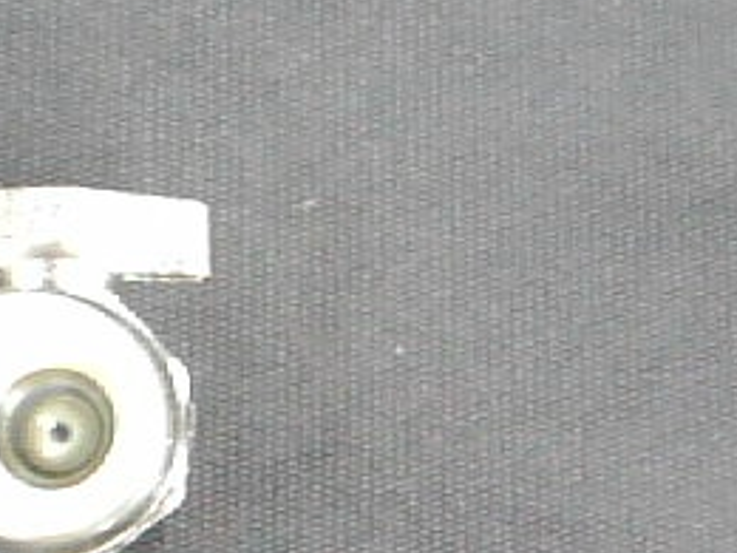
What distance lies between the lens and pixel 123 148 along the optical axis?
0.290 m

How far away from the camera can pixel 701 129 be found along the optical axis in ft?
1.009

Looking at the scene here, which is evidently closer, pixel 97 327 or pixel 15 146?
pixel 97 327

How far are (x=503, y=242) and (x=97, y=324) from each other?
108 mm

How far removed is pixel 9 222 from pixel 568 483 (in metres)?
0.125

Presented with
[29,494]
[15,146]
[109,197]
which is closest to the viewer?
[29,494]

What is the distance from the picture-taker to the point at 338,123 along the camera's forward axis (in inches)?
11.71

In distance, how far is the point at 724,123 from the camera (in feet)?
1.012

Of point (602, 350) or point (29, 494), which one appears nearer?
point (29, 494)

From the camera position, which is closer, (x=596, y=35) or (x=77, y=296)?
(x=77, y=296)

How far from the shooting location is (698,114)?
0.308m

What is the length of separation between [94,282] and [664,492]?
0.128m

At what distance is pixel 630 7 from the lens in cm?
31.1

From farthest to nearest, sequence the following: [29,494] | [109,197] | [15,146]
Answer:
[15,146] → [109,197] → [29,494]

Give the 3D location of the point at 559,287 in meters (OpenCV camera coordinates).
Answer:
(0.040, 0.003, 0.297)

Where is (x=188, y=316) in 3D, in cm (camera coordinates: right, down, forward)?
(-3.7, 0.8, 28.5)

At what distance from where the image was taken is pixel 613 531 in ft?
0.942

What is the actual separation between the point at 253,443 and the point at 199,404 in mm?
14

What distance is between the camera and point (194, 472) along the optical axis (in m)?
0.274

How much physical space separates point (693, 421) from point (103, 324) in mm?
136

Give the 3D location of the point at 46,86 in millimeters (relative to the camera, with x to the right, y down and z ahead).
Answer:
(-66, -39, 290)

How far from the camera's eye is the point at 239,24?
0.298m

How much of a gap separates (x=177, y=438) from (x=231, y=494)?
6.1 centimetres
